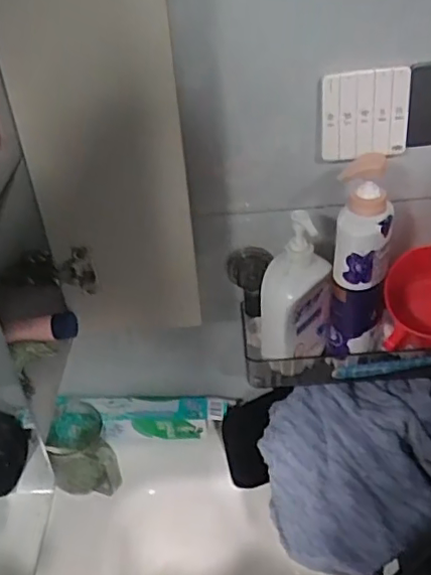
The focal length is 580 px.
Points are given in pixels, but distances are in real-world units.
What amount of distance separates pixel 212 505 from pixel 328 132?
50.3cm

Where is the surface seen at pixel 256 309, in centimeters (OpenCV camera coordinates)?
(5.0, 2.6, 72.1)

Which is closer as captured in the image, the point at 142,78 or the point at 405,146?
the point at 142,78

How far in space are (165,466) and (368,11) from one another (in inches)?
23.96

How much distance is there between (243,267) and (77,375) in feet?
0.995

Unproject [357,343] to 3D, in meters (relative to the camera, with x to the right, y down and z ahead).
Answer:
(0.156, 0.061, 0.651)

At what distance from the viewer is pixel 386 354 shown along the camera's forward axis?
64.5 cm

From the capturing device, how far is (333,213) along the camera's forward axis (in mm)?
659

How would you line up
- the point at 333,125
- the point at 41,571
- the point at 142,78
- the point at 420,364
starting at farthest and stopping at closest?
the point at 41,571 → the point at 420,364 → the point at 333,125 → the point at 142,78

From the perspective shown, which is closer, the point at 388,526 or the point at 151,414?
the point at 388,526

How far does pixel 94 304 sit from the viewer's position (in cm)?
63.9

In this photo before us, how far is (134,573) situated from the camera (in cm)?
75.9

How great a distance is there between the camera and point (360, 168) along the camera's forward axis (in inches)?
21.41

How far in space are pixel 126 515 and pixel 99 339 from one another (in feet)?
0.756

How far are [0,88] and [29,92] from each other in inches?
2.34

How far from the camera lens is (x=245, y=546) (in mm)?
788

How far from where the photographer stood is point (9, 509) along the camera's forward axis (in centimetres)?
81.2

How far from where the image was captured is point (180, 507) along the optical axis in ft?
2.565

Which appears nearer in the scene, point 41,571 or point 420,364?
point 420,364

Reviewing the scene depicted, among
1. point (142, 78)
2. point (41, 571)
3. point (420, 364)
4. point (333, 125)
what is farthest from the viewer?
point (41, 571)

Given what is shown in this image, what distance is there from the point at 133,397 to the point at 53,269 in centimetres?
28.2

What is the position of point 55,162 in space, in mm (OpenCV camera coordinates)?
(-156, -123, 559)

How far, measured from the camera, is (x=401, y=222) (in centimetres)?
66.6
